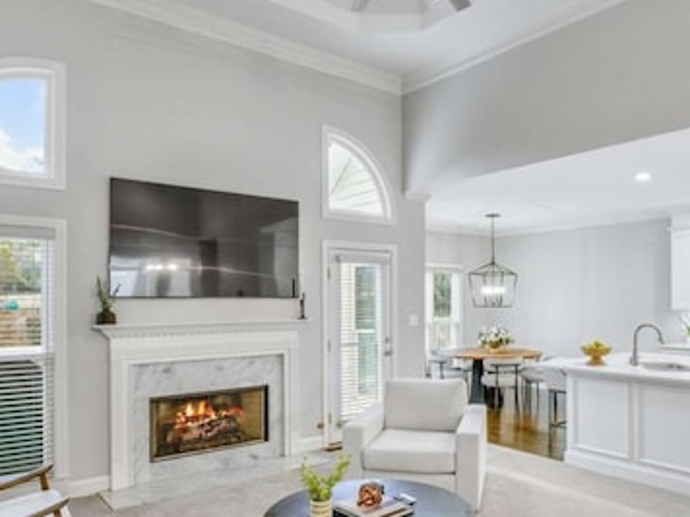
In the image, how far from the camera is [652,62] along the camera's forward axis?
13.1 feet

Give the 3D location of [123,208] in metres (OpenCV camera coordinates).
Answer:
(-1.69, -0.37, 4.66)

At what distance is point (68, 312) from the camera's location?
4.39 meters

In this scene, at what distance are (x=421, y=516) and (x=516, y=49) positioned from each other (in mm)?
4107

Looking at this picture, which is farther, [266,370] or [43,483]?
[266,370]

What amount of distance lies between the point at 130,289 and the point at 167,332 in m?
0.44

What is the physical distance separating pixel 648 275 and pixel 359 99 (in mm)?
5419

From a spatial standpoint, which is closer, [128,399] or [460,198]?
[128,399]

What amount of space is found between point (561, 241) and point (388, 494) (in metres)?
7.97

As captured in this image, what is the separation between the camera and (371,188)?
6.21m

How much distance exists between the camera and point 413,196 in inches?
247

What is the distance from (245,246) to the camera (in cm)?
523

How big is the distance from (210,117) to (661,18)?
12.1 feet

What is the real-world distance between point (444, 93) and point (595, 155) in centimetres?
184

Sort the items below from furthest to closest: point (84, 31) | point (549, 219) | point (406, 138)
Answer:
1. point (549, 219)
2. point (406, 138)
3. point (84, 31)

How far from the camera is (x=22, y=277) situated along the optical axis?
169 inches

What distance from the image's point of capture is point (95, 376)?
14.6 feet

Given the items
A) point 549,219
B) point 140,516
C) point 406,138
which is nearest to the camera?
point 140,516

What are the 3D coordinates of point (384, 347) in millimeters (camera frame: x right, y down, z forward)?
(447, 967, 5996)

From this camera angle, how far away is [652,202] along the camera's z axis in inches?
280

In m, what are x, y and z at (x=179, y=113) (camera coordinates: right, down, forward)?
(-1.35, -1.20, 5.03)

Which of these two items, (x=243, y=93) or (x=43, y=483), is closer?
(x=43, y=483)

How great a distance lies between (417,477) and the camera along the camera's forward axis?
3.55m
